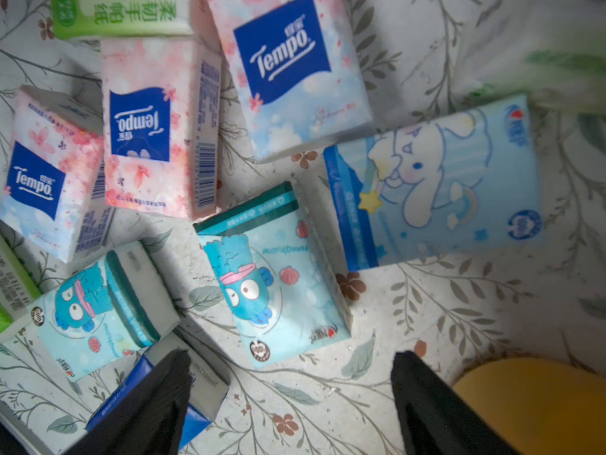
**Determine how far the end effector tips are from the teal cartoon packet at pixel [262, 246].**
Distance is 5cm.

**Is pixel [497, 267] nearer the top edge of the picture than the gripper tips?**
Yes.

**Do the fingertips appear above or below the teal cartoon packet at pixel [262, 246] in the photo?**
The fingertips appear below the teal cartoon packet at pixel [262, 246] in the photo.

